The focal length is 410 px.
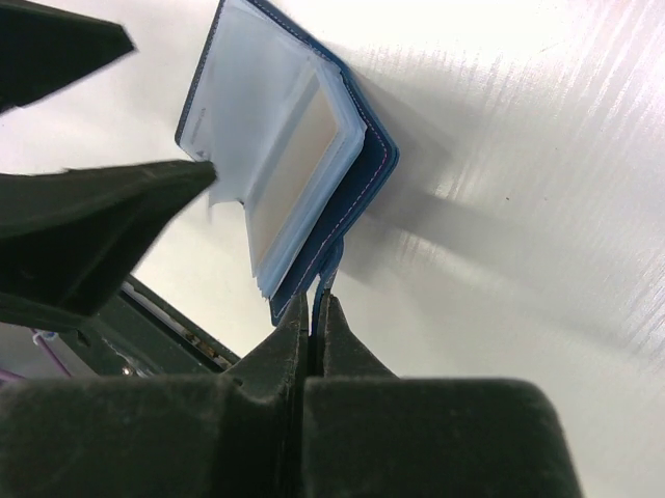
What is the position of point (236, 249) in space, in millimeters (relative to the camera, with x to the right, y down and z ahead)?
(-64, -1, 266)

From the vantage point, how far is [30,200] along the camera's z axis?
0.363 feet

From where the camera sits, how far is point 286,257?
17.6cm

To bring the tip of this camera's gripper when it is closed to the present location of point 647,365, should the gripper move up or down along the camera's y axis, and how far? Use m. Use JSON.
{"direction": "down", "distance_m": 0.025}

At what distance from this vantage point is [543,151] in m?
0.156

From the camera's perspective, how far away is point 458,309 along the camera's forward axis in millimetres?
193

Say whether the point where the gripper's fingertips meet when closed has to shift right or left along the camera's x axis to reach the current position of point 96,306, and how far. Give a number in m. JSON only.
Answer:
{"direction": "left", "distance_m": 0.088}

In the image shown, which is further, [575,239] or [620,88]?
[575,239]

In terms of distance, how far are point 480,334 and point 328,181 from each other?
104 mm

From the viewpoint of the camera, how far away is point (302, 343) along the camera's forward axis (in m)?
0.098

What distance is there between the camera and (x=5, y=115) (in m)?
0.391

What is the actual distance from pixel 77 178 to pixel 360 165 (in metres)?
0.093

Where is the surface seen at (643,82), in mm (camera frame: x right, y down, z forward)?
(103, -57, 135)

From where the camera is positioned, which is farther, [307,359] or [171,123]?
[171,123]

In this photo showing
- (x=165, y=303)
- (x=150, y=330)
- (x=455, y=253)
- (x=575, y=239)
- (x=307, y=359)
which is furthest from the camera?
(x=150, y=330)

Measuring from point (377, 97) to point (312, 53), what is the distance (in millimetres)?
38

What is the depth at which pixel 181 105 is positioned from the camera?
256mm

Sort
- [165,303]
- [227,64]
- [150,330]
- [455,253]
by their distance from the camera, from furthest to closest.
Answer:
[150,330], [165,303], [227,64], [455,253]

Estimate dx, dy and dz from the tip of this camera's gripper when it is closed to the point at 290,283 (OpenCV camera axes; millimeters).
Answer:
(-14, -5, 31)

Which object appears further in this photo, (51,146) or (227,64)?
(51,146)

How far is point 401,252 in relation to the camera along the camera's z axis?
0.201 meters

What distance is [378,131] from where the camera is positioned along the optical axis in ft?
0.478

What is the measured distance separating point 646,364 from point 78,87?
39.4 centimetres

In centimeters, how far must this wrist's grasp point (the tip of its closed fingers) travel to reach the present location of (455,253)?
7.4

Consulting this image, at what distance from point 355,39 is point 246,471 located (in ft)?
0.602

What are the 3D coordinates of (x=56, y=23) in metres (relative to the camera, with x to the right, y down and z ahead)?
(-0.115, -0.094, 0.166)

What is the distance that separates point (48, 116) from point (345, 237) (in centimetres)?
30.7
